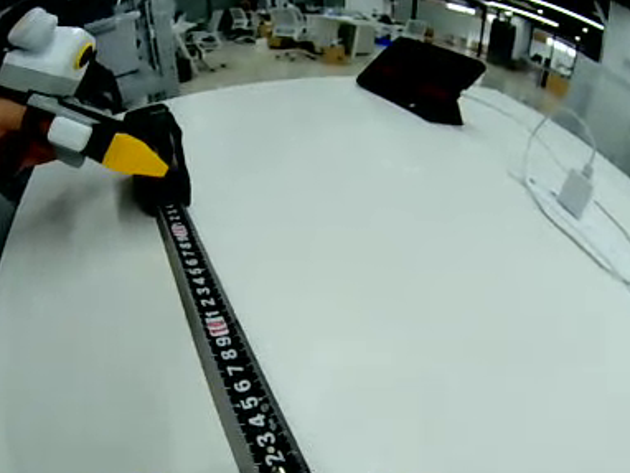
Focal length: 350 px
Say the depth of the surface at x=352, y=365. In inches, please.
7.1 in.

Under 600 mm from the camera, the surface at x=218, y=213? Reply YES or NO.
YES.

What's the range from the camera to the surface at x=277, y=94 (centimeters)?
54.0 cm.

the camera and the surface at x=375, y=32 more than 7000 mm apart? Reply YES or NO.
NO.

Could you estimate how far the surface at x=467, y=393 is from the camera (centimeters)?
17.1 cm.

